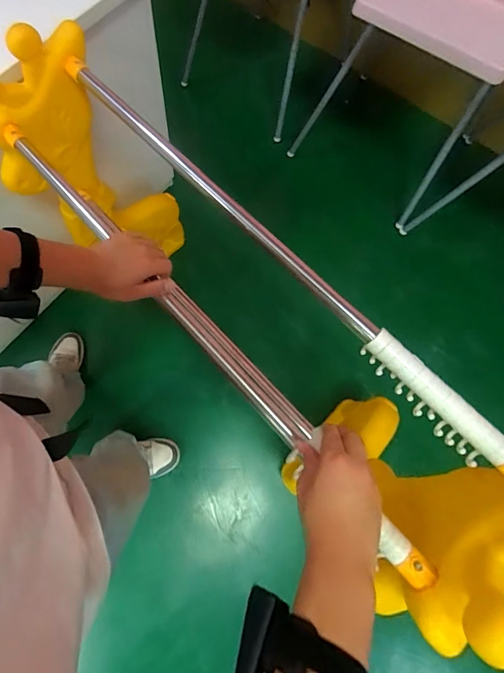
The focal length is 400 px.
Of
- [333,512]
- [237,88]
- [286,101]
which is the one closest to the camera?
[333,512]

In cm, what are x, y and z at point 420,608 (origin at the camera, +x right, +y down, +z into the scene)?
(16.5, 26.5, 50.9)

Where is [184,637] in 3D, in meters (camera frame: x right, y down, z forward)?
(-0.208, 0.803, 1.295)

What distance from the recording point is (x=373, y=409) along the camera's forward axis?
116.9cm

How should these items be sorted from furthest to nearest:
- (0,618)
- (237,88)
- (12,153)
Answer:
(237,88) → (12,153) → (0,618)

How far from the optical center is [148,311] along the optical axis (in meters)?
1.40

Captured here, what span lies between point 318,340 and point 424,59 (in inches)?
48.20

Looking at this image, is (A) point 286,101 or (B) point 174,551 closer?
(B) point 174,551

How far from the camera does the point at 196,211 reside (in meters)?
1.59

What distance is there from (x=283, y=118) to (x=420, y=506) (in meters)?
1.51

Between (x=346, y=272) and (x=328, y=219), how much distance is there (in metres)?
0.27

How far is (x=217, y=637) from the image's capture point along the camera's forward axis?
130.4 centimetres

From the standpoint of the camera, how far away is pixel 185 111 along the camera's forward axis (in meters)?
1.68

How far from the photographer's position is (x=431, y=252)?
6.150 feet

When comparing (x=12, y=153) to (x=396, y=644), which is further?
(x=396, y=644)

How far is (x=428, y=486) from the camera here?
68.1 centimetres

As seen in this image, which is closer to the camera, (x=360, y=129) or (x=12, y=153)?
(x=12, y=153)

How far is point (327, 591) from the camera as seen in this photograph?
38.3 centimetres

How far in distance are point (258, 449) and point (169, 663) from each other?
0.59 meters

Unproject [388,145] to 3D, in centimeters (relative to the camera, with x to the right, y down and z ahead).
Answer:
(62.2, -89.4, 179.6)

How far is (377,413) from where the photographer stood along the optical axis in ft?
3.77

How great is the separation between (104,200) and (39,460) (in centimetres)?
69.5

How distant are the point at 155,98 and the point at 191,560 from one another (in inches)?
55.21
